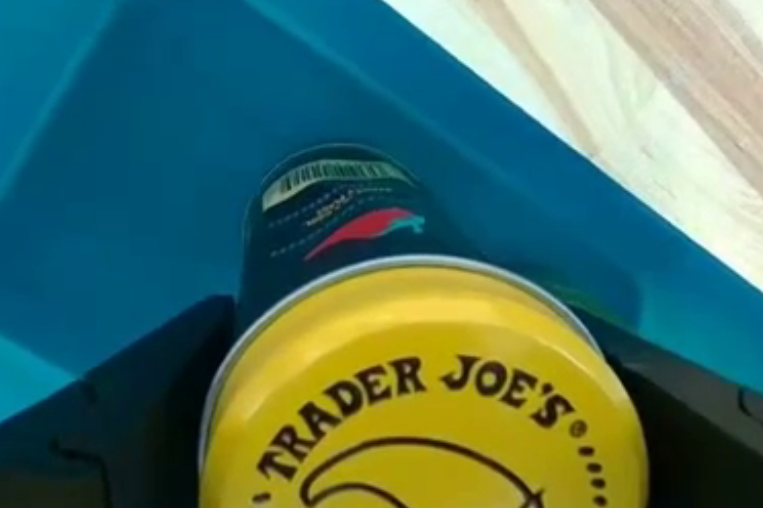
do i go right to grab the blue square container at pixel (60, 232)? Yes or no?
no
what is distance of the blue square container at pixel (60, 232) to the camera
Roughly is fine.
about 17 centimeters
